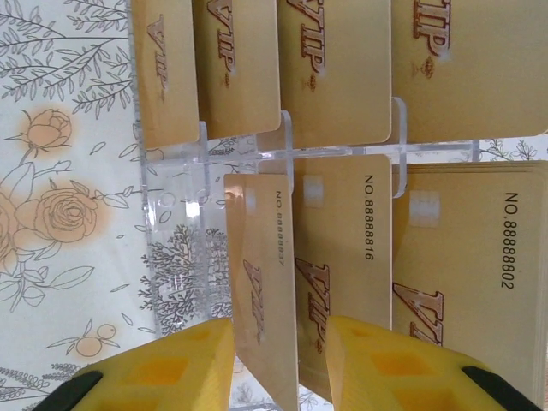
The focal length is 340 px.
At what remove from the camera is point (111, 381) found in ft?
0.200

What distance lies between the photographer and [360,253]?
0.100 metres

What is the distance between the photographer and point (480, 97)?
81 mm

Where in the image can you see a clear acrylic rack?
(180, 214)

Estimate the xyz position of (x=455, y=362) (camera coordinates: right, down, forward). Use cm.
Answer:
(3.5, 3.1, 6.5)

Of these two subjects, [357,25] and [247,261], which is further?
[247,261]

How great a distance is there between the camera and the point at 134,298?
16.9 centimetres

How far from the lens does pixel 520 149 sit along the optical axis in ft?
0.695

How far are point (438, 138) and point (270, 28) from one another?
0.060m

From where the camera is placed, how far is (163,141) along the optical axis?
0.458 ft

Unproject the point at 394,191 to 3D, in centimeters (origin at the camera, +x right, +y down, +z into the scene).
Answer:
(3.2, -0.4, 9.1)

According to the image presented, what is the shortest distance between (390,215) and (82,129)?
14.2cm

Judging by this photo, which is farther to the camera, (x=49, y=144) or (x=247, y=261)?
(x=49, y=144)

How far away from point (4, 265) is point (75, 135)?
69mm

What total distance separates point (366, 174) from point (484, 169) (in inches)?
1.17

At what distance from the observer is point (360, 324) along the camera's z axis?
0.084m

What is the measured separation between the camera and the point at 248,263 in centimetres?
12.9

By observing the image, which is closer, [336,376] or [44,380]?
[336,376]
